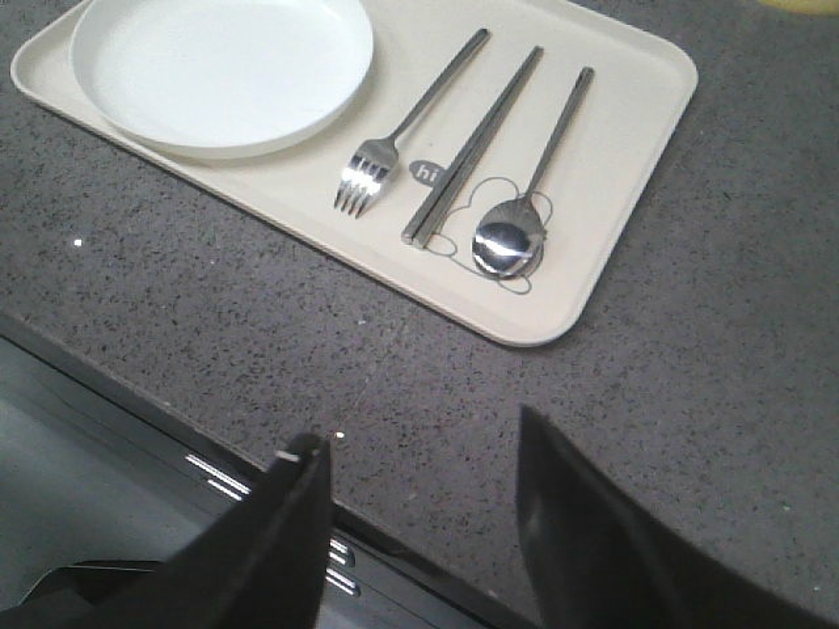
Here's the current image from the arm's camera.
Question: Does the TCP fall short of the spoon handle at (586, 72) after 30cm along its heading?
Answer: yes

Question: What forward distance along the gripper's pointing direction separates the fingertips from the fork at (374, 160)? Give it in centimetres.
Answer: approximately 27.8cm

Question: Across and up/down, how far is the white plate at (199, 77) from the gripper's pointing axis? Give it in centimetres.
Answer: left: 14.1cm / up: 5.8cm

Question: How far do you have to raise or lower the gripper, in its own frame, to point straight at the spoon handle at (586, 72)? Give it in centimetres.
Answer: up: 6.0cm

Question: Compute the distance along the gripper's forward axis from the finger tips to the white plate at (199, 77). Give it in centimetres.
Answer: approximately 33.3cm

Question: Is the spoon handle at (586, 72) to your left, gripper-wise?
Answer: no

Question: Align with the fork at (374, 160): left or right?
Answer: left

